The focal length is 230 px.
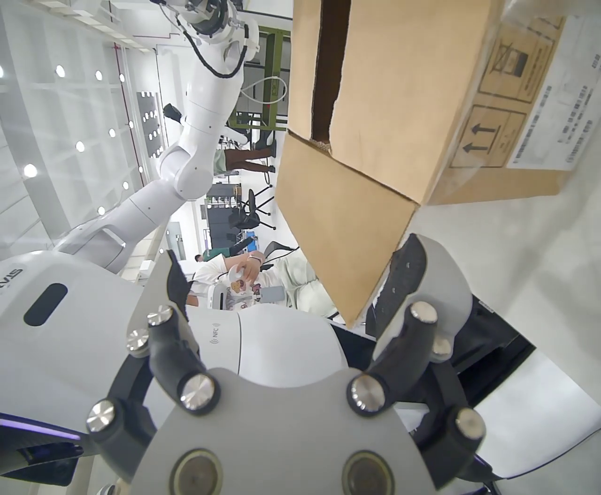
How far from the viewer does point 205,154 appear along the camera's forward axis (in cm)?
54.8

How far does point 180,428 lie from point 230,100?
57.5 cm

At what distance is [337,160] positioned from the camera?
217 mm

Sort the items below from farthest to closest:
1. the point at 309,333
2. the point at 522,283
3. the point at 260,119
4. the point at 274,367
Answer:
the point at 260,119 → the point at 309,333 → the point at 274,367 → the point at 522,283

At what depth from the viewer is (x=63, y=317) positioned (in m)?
0.27

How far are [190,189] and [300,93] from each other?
38.9 centimetres

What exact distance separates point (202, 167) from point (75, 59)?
6.71 m

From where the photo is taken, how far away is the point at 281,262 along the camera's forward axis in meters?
1.09

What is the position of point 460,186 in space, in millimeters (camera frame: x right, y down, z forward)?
(114, -34, 144)

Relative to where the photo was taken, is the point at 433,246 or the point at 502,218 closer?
the point at 433,246

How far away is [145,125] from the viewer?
593.6 centimetres

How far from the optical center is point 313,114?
10.75 inches

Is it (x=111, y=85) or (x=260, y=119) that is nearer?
(x=260, y=119)

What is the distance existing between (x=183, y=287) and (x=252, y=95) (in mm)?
2018

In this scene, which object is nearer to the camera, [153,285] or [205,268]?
[153,285]

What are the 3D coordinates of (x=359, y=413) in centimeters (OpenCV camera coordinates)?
(1.7, 4.3, 5.3)

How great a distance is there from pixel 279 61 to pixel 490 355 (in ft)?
6.26

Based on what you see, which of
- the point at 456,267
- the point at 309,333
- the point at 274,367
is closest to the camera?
the point at 456,267

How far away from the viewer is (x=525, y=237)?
0.674ft

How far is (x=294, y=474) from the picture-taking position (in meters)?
0.04

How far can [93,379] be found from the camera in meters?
0.24

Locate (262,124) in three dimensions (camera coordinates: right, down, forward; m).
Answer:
(-0.245, -0.933, 1.843)

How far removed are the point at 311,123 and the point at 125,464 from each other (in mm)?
310
